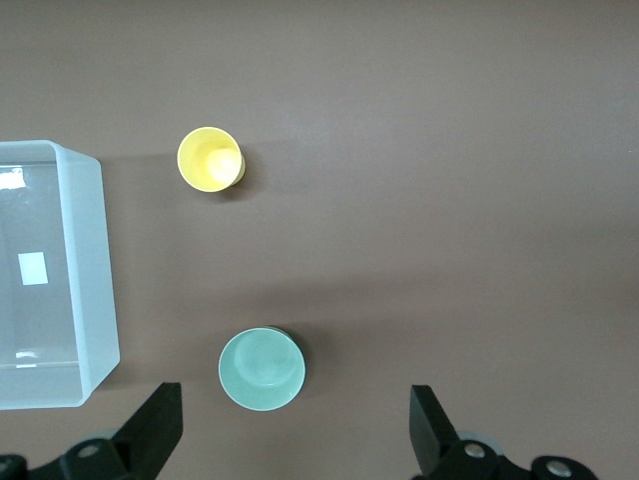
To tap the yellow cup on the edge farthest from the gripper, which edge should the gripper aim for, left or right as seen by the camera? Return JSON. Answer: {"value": "left"}
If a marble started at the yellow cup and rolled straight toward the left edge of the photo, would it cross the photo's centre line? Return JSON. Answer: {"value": "no"}
